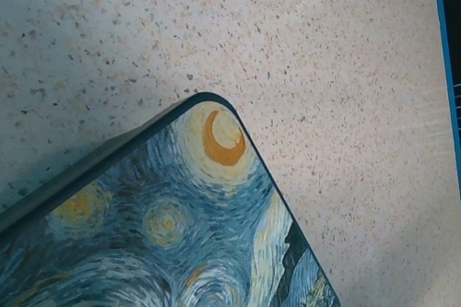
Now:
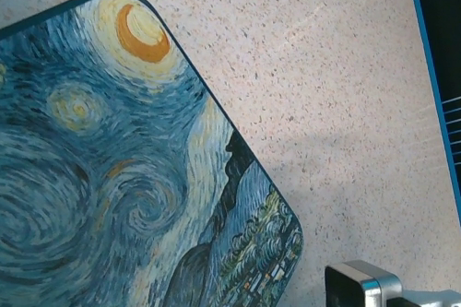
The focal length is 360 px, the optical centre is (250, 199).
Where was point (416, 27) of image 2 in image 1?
[434, 4]
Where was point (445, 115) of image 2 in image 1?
[456, 99]
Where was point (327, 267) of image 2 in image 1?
moved
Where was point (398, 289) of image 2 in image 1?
out of view
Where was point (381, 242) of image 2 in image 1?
[385, 238]
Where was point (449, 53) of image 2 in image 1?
out of view
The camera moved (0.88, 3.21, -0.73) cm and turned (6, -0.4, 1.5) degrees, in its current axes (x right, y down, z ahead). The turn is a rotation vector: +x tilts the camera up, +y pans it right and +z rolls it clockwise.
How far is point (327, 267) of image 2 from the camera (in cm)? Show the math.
Match in image 1: it moved, so can't triangulate
Depth: about 20.6 cm
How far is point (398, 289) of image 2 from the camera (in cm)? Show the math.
Match in image 1: out of view, so can't triangulate
Depth: about 17.4 cm
